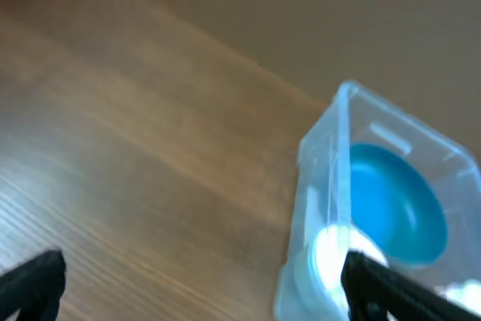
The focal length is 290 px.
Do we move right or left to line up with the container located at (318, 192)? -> Right, judging by the image.
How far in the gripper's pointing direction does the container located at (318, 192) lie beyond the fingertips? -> 276 mm ahead.
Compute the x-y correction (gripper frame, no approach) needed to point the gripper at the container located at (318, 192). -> It's 160 mm to the right and 147 mm down in the gripper's frame.
